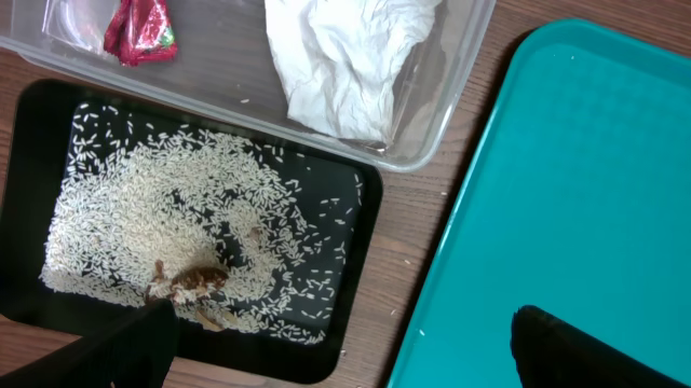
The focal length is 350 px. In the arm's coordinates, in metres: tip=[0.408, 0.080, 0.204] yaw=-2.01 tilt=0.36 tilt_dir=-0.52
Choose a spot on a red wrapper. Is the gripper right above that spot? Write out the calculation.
Red wrapper: at (140, 38)
Spot straight below the gripper: (338, 211)
Offset right in the picture: about -0.149 m
Offset up in the picture: about 0.134 m
Picture right, in the arm's axes = (cos(yaw), sin(yaw)) = (cos(-2.01), sin(-2.01)) = (-0.425, -0.905)
Picture up, in the arm's axes = (-sin(yaw), cos(yaw)) = (0.905, -0.425)
Move = offset right * picture right + offset up * picture up = -0.149 * (-0.425, -0.905) + 0.134 * (0.905, -0.425) = (0.185, 0.078) m
Goal = tip + move = (0.408, 0.080) + (0.185, 0.078) = (0.593, 0.158) m
Length of the move = sqrt(0.185^2 + 0.078^2) = 0.201 m
Lined up (within 0.02 m)? 0.201 >= 0.02, so no
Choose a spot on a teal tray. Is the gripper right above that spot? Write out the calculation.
Teal tray: at (567, 237)
Spot straight below the gripper: (338, 211)
Offset right in the picture: about 0.204 m
Offset up in the picture: about -0.022 m
Picture right, in the arm's axes = (cos(yaw), sin(yaw)) = (cos(-2.01), sin(-2.01)) = (-0.425, -0.905)
Picture up, in the arm's axes = (-sin(yaw), cos(yaw)) = (0.905, -0.425)
Move = offset right * picture right + offset up * picture up = 0.204 * (-0.425, -0.905) + (-0.022) * (0.905, -0.425) = (-0.107, -0.175) m
Goal = tip + move = (0.408, 0.080) + (-0.107, -0.175) = (0.301, -0.095) m
Length of the move = sqrt((-0.107)^2 + (-0.175)^2) = 0.205 m
Lined up (within 0.02 m)? 0.205 >= 0.02, so no
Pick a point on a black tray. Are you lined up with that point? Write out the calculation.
Black tray: at (70, 313)
Spot straight below the gripper: (338, 211)
Offset right in the picture: about -0.234 m
Offset up in the picture: about -0.091 m
Picture right, in the arm's axes = (cos(yaw), sin(yaw)) = (cos(-2.01), sin(-2.01)) = (-0.425, -0.905)
Picture up, in the arm's axes = (-sin(yaw), cos(yaw)) = (0.905, -0.425)
Move = offset right * picture right + offset up * picture up = -0.234 * (-0.425, -0.905) + (-0.091) * (0.905, -0.425) = (0.017, 0.250) m
Goal = tip + move = (0.408, 0.080) + (0.017, 0.250) = (0.425, 0.330) m
Length of the move = sqrt(0.017^2 + 0.250^2) = 0.251 m
Lined up (within 0.02 m)? 0.251 >= 0.02, so no
